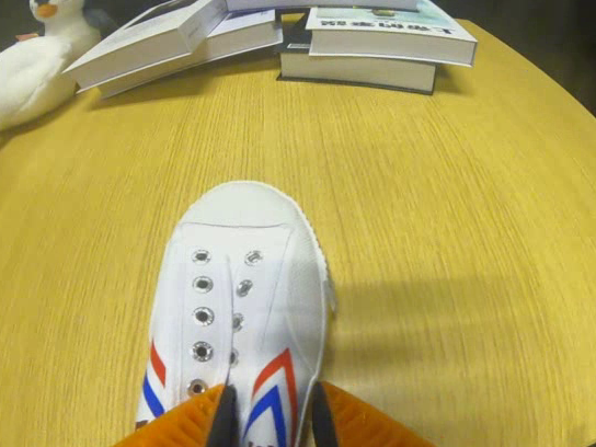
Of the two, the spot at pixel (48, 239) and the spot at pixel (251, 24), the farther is the spot at pixel (251, 24).
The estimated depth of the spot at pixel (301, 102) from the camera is 320 millimeters.
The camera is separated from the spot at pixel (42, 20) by 356 millimeters.
